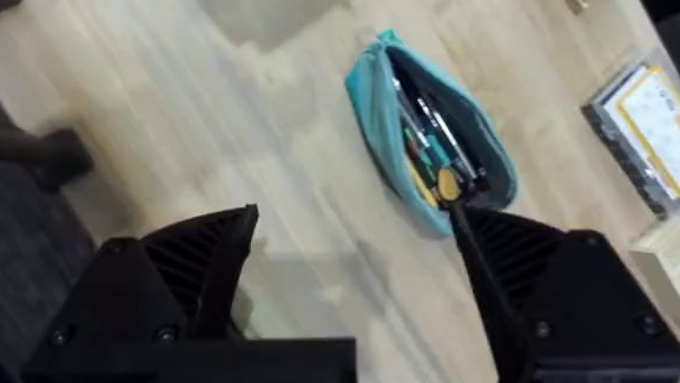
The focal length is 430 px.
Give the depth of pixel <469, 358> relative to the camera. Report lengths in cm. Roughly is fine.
approximately 53 centimetres
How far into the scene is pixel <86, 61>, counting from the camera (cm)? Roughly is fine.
approximately 44 centimetres
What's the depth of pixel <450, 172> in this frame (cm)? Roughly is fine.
approximately 50 centimetres
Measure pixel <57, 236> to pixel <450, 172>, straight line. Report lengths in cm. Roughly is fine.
approximately 116 centimetres
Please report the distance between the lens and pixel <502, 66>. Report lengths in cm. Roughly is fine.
approximately 55 centimetres
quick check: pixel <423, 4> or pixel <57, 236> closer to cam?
pixel <423, 4>
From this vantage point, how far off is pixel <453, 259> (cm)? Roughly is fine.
approximately 53 centimetres
